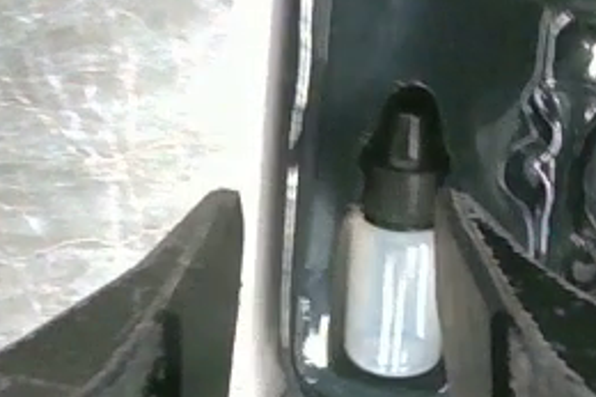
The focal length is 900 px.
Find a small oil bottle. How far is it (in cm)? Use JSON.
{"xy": [388, 244], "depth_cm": 17.7}
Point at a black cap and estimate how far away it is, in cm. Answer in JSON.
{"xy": [404, 159], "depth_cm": 17.4}
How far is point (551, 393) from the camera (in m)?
0.071
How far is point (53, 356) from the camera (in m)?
0.082
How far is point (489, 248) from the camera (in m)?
0.114
